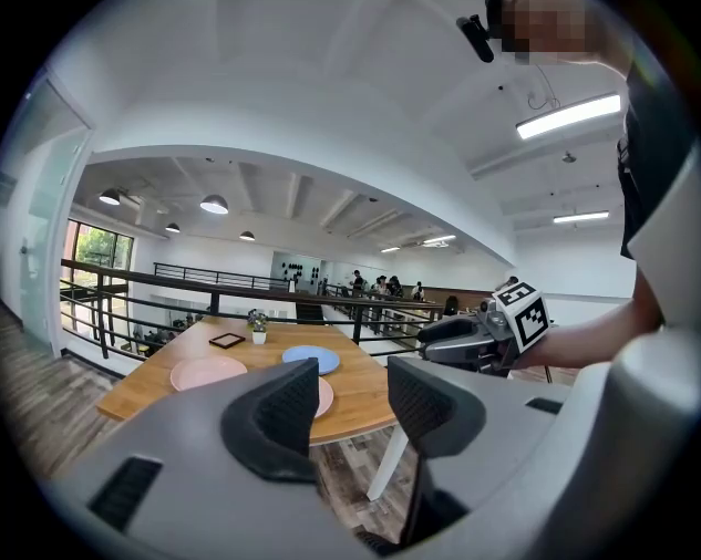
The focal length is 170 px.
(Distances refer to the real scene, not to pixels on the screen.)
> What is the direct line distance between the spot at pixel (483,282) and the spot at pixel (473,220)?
Roughly 3.01 meters.
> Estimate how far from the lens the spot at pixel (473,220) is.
Roughly 2.40 meters.
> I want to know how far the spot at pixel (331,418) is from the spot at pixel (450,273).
Roughly 5.98 meters.
